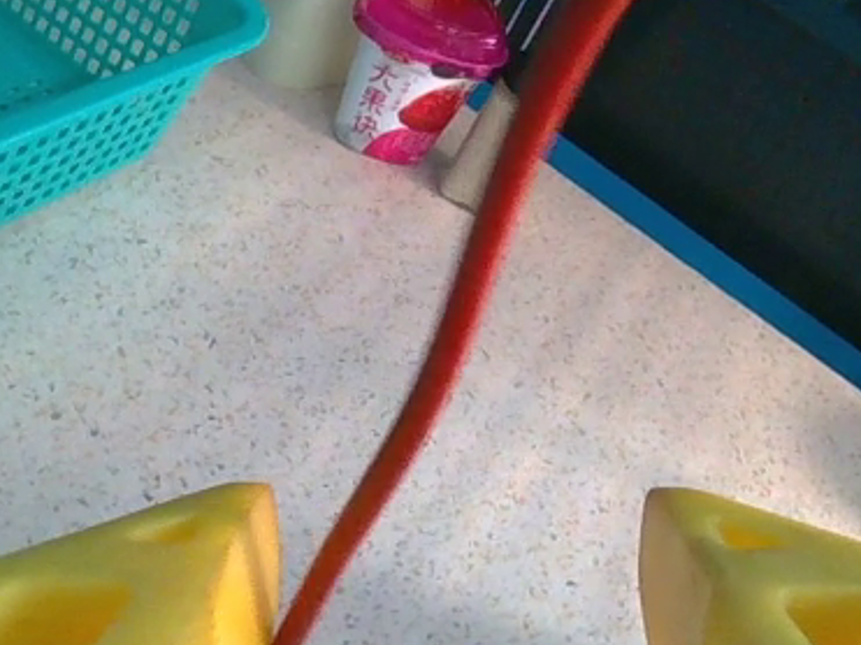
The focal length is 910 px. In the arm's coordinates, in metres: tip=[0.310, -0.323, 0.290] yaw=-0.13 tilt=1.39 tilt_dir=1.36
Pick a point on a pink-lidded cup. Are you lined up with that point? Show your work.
Pink-lidded cup: at (432, 38)
Spot straight below the gripper: below the picture
Offset right in the picture: about 0.050 m
Offset up in the picture: about 0.416 m
Picture right, in the arm's axes = (cos(yaw), sin(yaw)) = (cos(-0.13), sin(-0.13)) = (0.992, -0.130)
Picture up, in the arm's axes = (-sin(yaw), cos(yaw)) = (0.130, 0.992)
Move = offset right * picture right + offset up * picture up = 0.050 * (0.992, -0.130) + 0.416 * (0.130, 0.992) = (0.104, 0.406) m
Goal = tip + move = (0.310, -0.323) + (0.104, 0.406) = (0.414, 0.083) m
Length of the move = sqrt(0.104^2 + 0.406^2) = 0.419 m
Lined up (within 0.02 m)? 0.419 >= 0.02, so no
